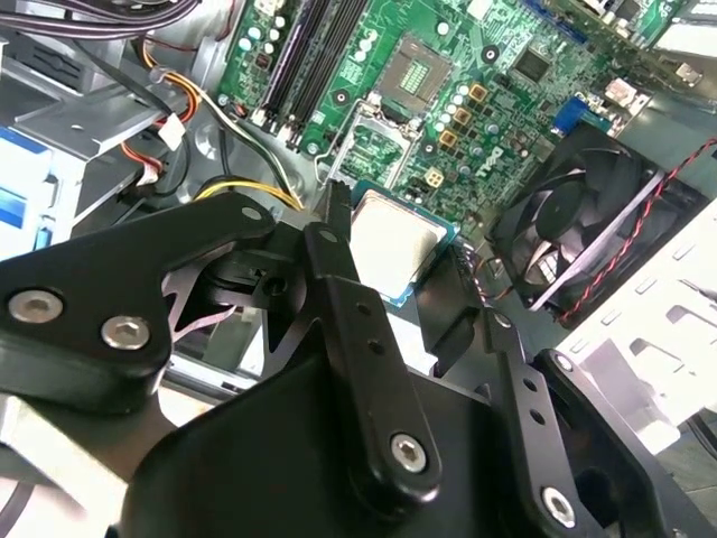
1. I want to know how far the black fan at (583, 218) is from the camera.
Around 23.7 cm
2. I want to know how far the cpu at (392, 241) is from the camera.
Around 14.9 cm
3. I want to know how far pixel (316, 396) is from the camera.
Around 7.3 cm
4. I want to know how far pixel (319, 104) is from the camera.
Around 31.9 cm
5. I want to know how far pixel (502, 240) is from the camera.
Around 29.6 cm
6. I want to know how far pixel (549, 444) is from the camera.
Around 7.9 cm
